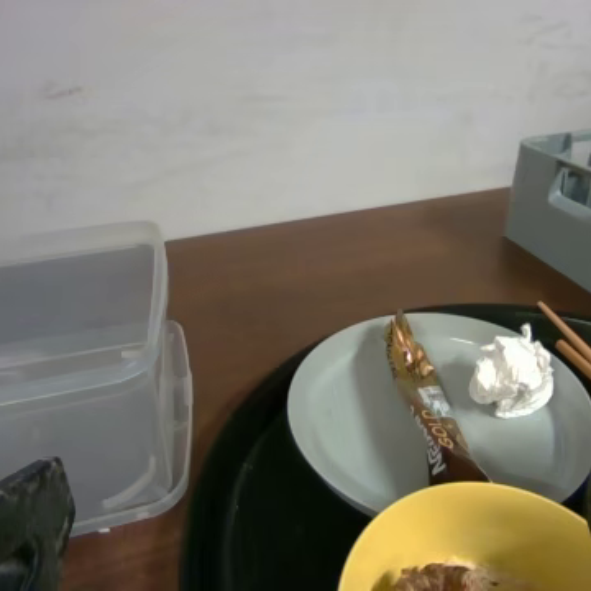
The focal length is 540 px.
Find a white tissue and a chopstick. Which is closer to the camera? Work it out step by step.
White tissue: pixel (513, 383), depth ≈ 32.8 cm
Chopstick: pixel (578, 352), depth ≈ 37.9 cm
Depths: 32.8 < 37.9
Closer to the camera: white tissue
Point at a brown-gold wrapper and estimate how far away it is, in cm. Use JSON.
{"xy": [450, 460], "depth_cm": 27.7}
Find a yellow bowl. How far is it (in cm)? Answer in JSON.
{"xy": [486, 524], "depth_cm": 24.1}
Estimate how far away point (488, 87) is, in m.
0.644
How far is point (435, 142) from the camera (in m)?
0.655
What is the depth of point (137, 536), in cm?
27.9
